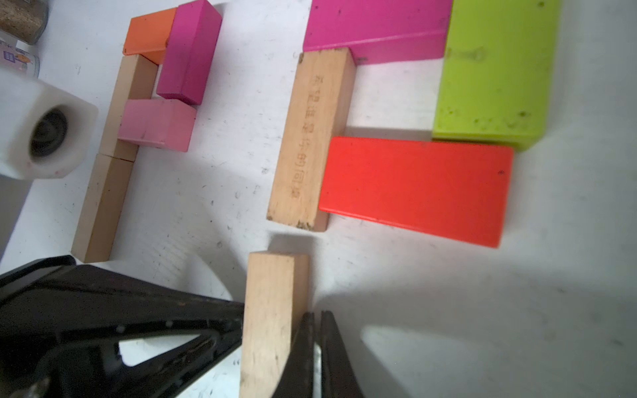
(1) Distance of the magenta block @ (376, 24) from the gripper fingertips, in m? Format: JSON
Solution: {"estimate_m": 0.120}
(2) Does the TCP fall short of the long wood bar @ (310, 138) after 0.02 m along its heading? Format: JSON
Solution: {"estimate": true}
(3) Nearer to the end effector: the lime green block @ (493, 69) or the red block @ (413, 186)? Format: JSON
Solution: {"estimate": "red block"}
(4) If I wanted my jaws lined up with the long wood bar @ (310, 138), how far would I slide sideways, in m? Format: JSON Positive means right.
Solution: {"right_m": -0.004}
